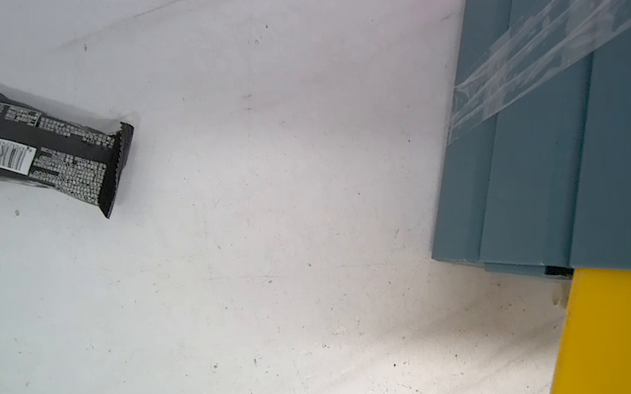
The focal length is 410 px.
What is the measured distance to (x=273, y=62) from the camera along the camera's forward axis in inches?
11.67

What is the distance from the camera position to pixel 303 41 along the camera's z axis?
0.987 ft

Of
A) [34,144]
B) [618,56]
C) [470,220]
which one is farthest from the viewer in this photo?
[34,144]

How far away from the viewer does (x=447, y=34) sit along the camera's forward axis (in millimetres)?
314

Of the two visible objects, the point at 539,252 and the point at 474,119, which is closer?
the point at 539,252

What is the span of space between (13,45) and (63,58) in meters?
0.03

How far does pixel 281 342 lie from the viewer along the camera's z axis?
10.93 inches

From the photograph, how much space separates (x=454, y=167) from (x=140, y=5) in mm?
219

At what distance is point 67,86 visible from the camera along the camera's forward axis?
28.1 cm

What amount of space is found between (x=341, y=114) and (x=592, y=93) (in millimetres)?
173

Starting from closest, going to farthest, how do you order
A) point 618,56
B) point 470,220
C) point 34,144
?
1. point 618,56
2. point 470,220
3. point 34,144

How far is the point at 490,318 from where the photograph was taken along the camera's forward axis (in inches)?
11.67

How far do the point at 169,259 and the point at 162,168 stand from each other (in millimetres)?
53

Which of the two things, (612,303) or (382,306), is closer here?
(612,303)

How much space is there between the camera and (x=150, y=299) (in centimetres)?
27.2

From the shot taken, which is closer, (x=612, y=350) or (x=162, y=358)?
(x=612, y=350)

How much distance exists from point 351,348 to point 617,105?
0.21 m

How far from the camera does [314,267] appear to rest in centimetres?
28.5

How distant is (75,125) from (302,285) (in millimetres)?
157

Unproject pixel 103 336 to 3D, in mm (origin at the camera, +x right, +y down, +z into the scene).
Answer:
(-125, 81, 268)

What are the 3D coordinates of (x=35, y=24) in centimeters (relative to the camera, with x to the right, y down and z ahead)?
(-15.8, -9.1, 28.3)

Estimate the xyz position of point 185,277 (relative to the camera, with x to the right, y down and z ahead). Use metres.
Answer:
(-0.080, 0.050, 0.276)

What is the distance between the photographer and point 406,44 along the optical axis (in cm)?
30.9
